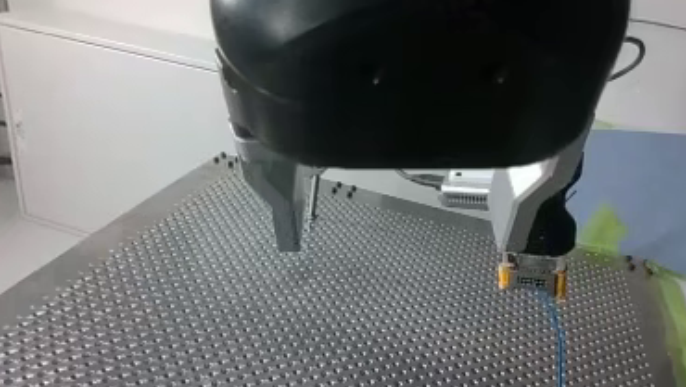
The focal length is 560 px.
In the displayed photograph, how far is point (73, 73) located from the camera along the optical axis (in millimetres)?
1792

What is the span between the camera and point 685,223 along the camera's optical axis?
3.592 ft

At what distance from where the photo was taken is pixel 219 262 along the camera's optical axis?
787 millimetres

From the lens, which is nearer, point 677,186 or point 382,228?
point 382,228

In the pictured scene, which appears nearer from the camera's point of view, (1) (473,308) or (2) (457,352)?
(2) (457,352)

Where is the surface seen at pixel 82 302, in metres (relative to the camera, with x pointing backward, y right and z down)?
(-0.673, -0.308, 0.130)

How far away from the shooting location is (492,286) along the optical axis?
2.721 ft

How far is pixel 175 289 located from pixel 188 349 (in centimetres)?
11.4

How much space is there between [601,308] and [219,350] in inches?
21.52

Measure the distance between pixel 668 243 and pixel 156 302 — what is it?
3.068ft

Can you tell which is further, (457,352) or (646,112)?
(646,112)

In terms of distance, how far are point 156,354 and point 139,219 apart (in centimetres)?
30.2

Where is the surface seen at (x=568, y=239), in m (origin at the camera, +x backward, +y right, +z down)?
(-0.556, 0.224, 0.046)

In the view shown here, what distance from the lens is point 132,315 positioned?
2.182 feet

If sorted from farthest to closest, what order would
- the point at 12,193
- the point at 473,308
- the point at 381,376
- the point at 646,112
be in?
the point at 12,193, the point at 646,112, the point at 473,308, the point at 381,376

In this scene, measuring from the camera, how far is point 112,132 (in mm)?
1842

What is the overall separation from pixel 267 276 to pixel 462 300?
0.274 meters

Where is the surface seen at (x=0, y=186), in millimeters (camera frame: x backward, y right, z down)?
(-2373, -1412, -29)

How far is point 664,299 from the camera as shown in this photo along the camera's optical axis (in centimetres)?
85.9

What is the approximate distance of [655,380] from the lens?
2.231 feet

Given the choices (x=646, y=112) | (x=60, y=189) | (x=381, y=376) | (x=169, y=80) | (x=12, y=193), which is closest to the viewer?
(x=381, y=376)

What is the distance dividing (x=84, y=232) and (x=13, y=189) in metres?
0.533

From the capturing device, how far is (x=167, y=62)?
1672 mm
